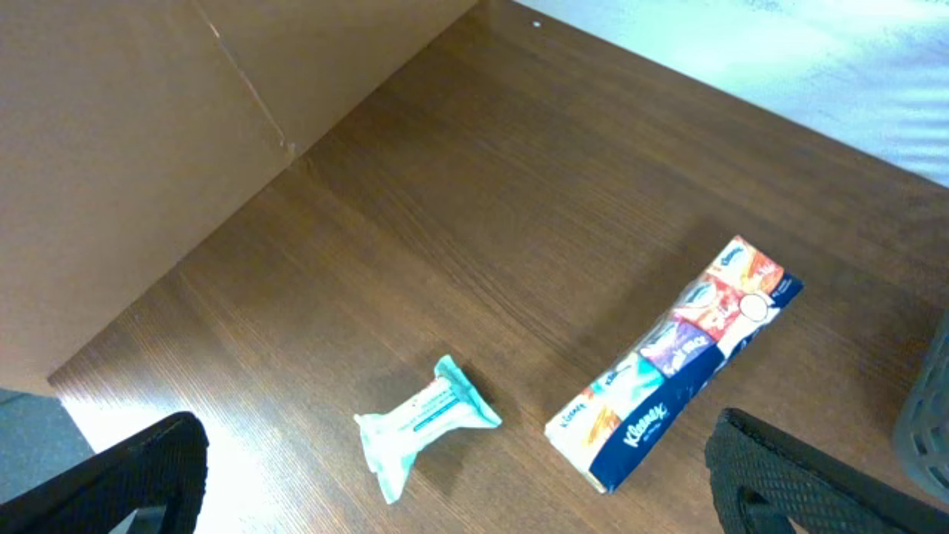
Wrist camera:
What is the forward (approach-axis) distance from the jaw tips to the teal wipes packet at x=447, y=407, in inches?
10.5
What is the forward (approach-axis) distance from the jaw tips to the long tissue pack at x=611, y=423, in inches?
9.2
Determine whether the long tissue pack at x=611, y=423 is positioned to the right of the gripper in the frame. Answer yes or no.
yes
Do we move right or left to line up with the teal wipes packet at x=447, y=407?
left
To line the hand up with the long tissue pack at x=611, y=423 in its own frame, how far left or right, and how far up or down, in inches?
right by 4.5, down by 8.8
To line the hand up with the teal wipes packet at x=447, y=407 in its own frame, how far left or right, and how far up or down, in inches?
left by 1.0, down by 9.2
